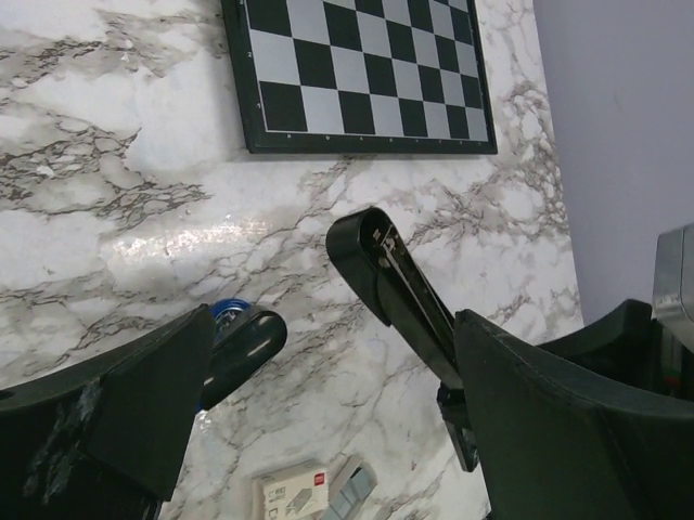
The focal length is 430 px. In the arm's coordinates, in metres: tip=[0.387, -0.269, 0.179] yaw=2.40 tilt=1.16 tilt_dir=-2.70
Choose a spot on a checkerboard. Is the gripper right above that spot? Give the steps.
Checkerboard: at (336, 75)
Going straight down, the gripper lands at: (176, 321)
Gap right in the image ≈ 0.105 m
Gap up in the image ≈ 0.194 m
Image right, in the arm's axes = (cos(yaw), sin(yaw)) = (cos(2.40), sin(2.40)) = (-0.737, 0.675)
Image up, in the arm's axes = (-sin(yaw), cos(yaw)) = (-0.675, -0.737)
Move = gap right × image right + gap up × image up = 0.105 × (-0.737, 0.675) + 0.194 × (-0.675, -0.737) = (-0.208, -0.072) m
Goal = tip + move = (0.387, -0.269) + (-0.208, -0.072) = (0.179, -0.341) m
Distance to move = √((-0.208)² + (-0.072)²) = 0.220 m
Lined up (within 0.02 m)? 0.220 ≥ 0.02, so no
